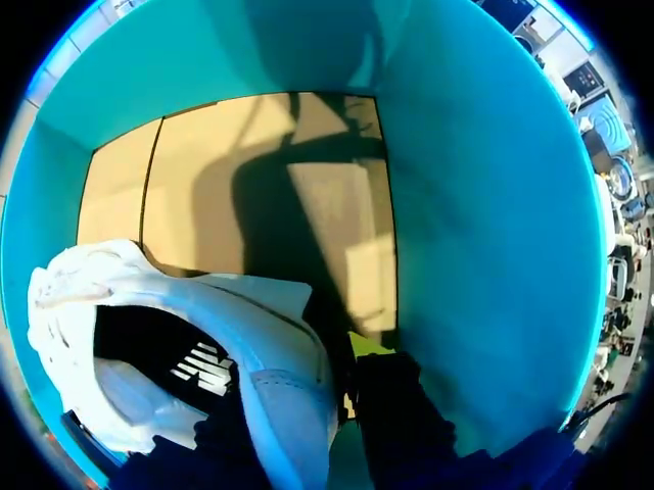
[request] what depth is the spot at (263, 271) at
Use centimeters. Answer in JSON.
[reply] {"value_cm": 14.3}
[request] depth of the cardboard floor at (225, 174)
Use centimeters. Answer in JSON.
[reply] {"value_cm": 14.6}
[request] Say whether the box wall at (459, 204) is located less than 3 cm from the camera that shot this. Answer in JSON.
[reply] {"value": false}
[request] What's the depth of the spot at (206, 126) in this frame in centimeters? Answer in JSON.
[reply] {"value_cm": 14.8}
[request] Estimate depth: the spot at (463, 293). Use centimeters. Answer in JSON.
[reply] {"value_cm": 7.8}
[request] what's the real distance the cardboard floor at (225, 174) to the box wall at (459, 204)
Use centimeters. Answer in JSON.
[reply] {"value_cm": 15.5}
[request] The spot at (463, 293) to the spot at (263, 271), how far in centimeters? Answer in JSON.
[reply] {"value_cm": 12.1}
